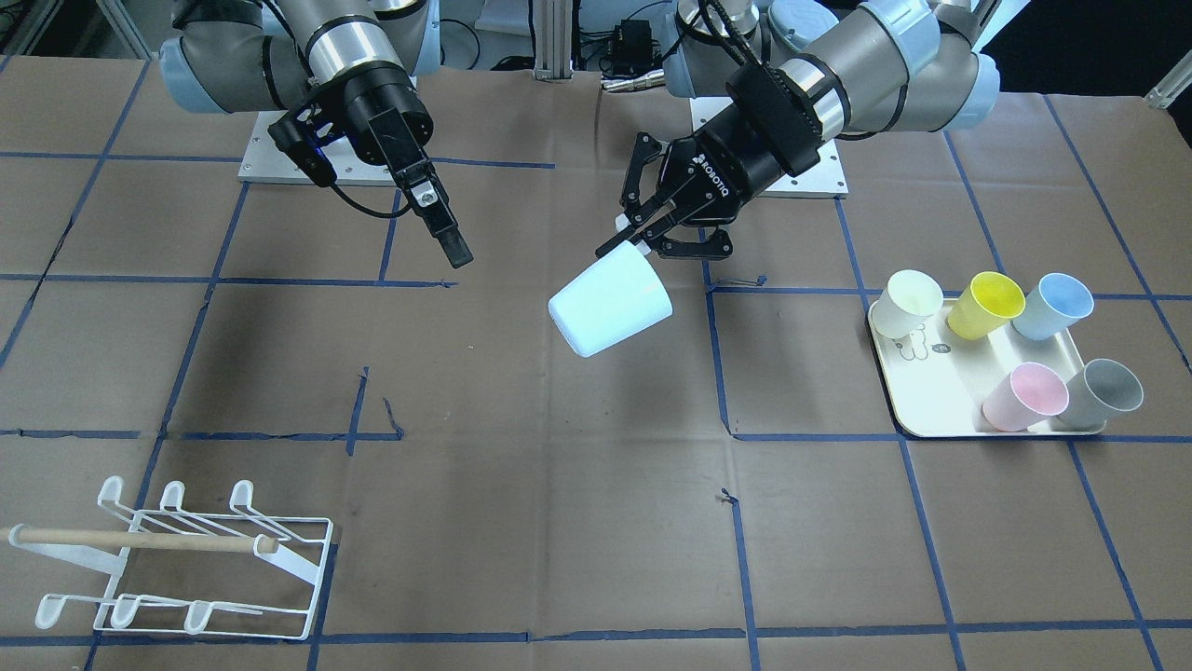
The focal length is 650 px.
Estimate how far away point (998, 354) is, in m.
0.946
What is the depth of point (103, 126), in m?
1.093
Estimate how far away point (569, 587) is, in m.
0.762
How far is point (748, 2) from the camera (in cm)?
87.6
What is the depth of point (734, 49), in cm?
91.2
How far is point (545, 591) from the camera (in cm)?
75.7
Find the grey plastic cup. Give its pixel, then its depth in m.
(1102, 387), 0.878 m
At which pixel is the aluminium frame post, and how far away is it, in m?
(553, 20), 1.092 m
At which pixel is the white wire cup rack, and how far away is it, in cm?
(237, 572), 74.9 cm
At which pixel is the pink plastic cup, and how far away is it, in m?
(1032, 393), 0.873 m
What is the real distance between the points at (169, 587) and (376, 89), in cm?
60.7
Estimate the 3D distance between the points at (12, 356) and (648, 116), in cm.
100.4
